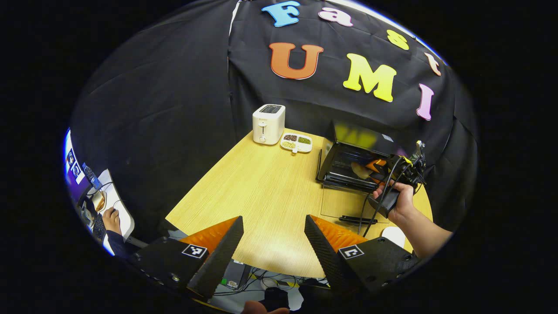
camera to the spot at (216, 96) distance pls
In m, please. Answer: It's roughly 0.636 metres from the lens.
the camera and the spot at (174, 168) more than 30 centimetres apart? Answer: yes
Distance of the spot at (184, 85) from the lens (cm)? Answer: Its depth is about 43.5 centimetres.
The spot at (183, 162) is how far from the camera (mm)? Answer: I'd estimate 635 millimetres.
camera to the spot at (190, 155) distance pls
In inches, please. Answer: Its depth is about 26.2 inches.
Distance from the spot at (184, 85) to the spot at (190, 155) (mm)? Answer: That's roughly 432 millimetres.
